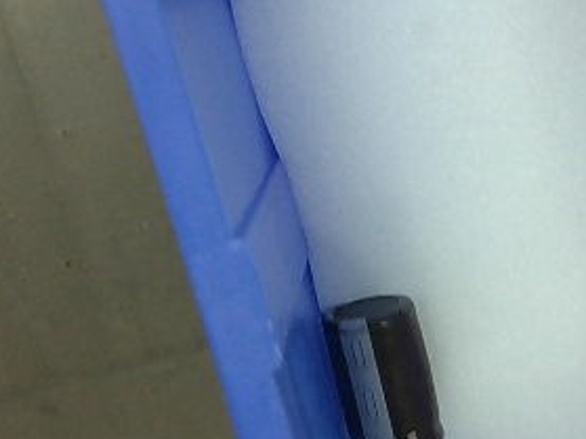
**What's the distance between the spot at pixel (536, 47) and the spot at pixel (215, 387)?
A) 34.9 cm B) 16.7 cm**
B

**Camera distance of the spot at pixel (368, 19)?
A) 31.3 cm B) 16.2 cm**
A

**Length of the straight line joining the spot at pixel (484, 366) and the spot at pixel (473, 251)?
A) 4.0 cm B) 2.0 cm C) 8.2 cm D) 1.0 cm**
A

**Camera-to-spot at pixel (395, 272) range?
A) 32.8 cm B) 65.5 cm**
A

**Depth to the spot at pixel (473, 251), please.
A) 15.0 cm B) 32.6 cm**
B

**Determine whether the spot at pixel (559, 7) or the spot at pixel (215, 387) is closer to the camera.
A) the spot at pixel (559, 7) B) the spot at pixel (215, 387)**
A

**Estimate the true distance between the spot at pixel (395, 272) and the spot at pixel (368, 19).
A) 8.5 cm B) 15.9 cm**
A

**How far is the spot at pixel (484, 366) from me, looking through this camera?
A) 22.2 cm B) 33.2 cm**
B

